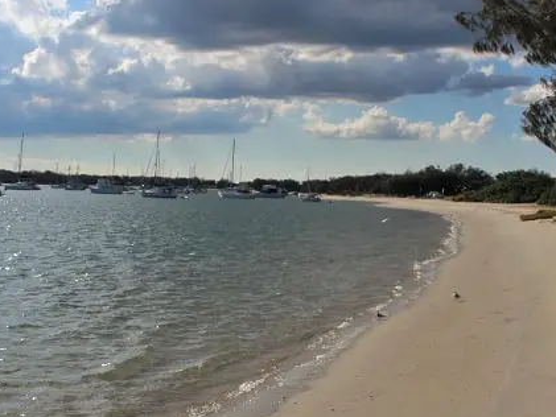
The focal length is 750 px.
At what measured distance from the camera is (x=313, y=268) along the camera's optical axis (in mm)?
30154

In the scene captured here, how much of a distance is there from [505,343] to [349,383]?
11.7 feet

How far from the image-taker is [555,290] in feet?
65.0

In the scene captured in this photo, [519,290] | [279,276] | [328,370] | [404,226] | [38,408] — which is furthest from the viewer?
[404,226]

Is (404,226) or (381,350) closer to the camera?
(381,350)

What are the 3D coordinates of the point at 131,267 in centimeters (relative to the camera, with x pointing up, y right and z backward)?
(-237, -589, -3011)

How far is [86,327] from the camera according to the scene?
16.4 metres

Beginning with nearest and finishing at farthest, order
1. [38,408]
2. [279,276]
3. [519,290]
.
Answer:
1. [38,408]
2. [519,290]
3. [279,276]

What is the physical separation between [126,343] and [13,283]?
11385mm

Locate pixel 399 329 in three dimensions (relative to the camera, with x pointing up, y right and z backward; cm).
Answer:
(-251, 252, -1549)

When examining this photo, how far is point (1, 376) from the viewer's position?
11933 mm

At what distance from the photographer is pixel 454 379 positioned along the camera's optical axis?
34.7 feet

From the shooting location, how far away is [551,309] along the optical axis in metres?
16.7

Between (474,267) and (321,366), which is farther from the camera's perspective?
(474,267)

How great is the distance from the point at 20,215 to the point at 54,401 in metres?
73.1

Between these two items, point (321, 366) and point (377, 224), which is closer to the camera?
point (321, 366)

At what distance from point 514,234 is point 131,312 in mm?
34200

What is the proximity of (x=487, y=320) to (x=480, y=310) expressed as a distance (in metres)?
1.47

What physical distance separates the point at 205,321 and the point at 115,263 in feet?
49.3

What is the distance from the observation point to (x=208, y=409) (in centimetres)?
1024

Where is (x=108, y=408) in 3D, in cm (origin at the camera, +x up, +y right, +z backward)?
(-276, -233, -1030)

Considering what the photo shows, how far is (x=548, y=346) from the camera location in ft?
40.9

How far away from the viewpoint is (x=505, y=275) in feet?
81.7
